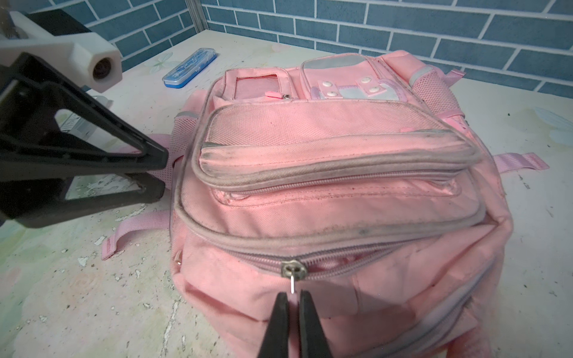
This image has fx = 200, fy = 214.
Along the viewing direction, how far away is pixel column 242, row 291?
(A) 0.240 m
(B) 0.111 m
B
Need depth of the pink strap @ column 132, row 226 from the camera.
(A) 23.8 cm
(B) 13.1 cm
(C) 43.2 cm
A
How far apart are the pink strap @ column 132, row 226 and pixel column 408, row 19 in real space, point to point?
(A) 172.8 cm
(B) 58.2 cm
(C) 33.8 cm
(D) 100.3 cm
B
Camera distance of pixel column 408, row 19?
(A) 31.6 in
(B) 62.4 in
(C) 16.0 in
C
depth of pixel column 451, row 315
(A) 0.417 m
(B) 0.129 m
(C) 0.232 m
B
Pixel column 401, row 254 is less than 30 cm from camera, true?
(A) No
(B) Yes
B
